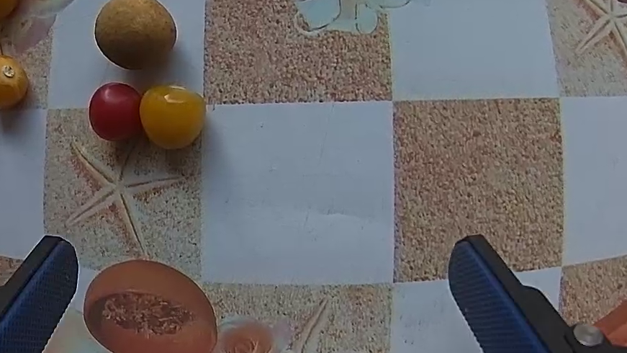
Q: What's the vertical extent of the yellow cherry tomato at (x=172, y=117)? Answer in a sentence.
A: I'd say 1.7cm.
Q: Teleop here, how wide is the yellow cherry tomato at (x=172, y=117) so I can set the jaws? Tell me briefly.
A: About 2.1cm across.
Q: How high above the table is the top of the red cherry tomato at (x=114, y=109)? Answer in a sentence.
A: Its top is 1.6cm up.
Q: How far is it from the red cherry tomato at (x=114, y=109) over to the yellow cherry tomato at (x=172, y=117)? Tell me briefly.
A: approx 2.2cm
